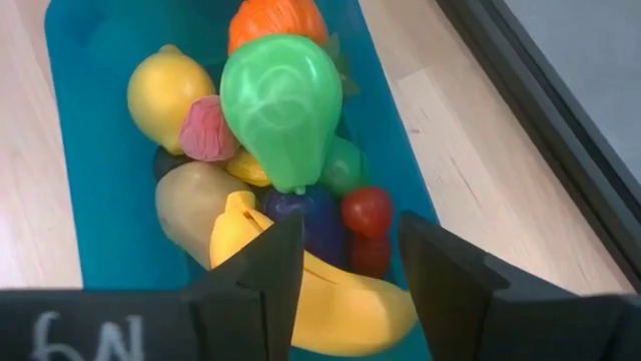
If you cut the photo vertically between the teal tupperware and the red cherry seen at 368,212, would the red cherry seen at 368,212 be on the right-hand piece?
Yes.

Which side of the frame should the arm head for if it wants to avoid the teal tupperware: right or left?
Right.

